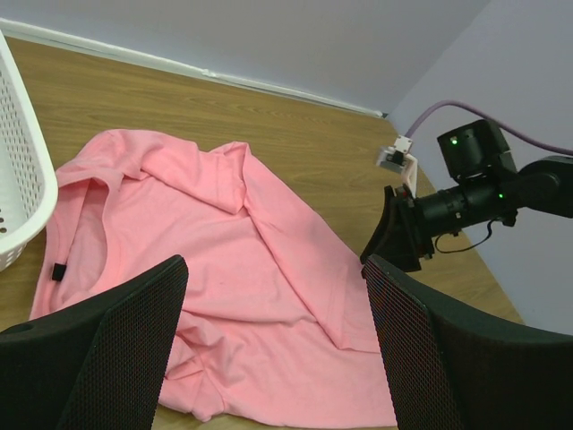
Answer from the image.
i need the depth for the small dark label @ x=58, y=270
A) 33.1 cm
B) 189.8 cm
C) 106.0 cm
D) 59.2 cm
A
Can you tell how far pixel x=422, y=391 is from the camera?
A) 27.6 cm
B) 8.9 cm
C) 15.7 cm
B
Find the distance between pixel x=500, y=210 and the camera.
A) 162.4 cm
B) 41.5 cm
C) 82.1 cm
B
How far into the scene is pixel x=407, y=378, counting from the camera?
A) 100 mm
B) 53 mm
A
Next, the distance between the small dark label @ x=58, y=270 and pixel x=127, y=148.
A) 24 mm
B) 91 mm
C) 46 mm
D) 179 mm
D
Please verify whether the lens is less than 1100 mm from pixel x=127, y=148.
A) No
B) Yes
B
